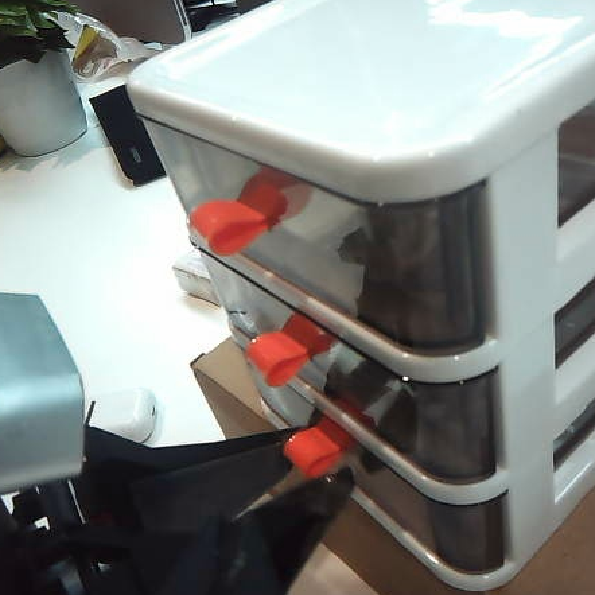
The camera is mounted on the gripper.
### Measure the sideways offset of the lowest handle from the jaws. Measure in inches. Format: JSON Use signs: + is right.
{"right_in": 0.7}

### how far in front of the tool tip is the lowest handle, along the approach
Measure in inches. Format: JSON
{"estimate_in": 3.8}

